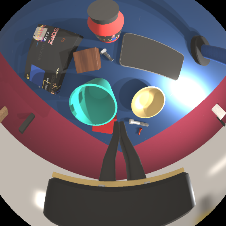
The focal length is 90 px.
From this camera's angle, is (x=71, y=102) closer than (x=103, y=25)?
No

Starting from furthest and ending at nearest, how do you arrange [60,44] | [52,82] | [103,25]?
1. [52,82]
2. [60,44]
3. [103,25]

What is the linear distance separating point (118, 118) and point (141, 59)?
169mm

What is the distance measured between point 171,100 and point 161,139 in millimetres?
1630

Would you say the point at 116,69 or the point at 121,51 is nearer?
the point at 121,51

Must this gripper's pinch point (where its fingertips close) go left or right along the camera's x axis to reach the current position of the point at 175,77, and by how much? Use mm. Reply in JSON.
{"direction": "right", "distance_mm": 145}

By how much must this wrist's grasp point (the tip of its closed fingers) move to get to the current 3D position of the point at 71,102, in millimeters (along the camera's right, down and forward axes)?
(-75, -35, 8)

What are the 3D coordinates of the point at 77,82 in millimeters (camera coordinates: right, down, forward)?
(-84, -71, 185)

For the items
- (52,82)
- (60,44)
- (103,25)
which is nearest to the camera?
(103,25)

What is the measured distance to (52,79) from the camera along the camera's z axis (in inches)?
5.98

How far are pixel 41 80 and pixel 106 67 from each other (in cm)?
15.8

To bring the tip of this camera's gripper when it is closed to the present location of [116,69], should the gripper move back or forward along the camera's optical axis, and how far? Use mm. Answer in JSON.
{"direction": "forward", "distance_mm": 46}

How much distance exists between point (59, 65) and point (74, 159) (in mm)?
2696

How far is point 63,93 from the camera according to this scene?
201 mm

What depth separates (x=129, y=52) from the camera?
13.9 cm

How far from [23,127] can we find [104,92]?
1.582m

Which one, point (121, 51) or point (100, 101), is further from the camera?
point (100, 101)

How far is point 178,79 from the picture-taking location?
0.172 m

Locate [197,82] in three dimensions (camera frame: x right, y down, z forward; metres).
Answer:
(0.263, -0.094, 0.168)

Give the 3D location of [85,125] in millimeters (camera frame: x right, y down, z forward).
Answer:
(-88, 40, 268)

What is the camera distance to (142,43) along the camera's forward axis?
0.125 m

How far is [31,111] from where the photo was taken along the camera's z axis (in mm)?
1088

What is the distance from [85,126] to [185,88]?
335mm

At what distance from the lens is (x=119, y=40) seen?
5.10 inches

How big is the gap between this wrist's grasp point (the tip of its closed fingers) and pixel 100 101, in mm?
98

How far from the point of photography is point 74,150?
175.3cm

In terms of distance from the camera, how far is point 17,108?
1.034 metres
